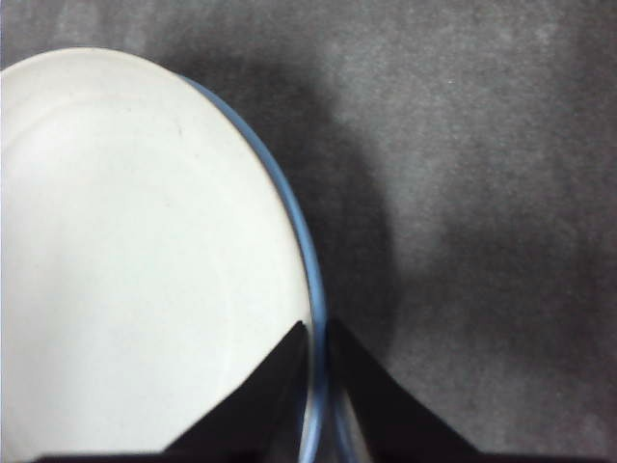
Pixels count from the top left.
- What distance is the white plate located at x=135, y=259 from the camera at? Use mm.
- Estimated at 169 mm.
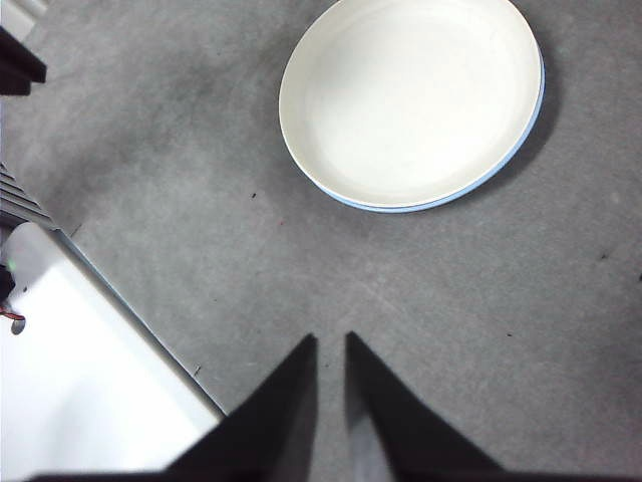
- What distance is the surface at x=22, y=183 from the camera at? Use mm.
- Estimated at 537 mm.
